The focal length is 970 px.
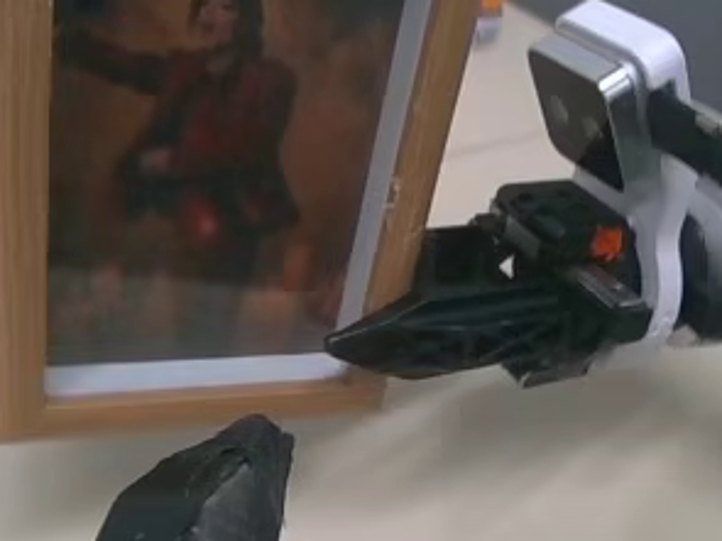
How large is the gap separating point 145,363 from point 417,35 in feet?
0.38

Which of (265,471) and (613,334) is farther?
(613,334)

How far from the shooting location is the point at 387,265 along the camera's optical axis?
289 millimetres

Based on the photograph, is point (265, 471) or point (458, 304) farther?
point (458, 304)

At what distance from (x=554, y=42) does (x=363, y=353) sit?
0.348 ft

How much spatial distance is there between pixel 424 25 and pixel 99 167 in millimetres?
90

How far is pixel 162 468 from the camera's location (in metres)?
0.09

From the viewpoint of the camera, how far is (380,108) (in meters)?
0.27

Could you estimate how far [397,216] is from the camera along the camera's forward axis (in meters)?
0.28

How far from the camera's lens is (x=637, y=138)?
0.28 meters

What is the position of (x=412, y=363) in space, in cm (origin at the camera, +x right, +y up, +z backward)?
(1.5, -2.8, -29.2)

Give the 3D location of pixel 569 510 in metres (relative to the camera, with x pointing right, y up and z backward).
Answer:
(0.075, -0.087, -0.343)

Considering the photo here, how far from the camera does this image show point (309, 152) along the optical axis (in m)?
0.27

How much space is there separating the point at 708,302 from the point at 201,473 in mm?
267

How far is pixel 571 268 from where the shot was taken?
30.1cm

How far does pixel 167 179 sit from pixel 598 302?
0.429 feet

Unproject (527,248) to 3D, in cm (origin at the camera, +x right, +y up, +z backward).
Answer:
(5.2, 0.7, -30.7)

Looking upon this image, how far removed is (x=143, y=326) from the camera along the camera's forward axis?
273mm

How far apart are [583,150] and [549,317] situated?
0.169ft

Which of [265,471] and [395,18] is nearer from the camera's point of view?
[265,471]

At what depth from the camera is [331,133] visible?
26.7 cm
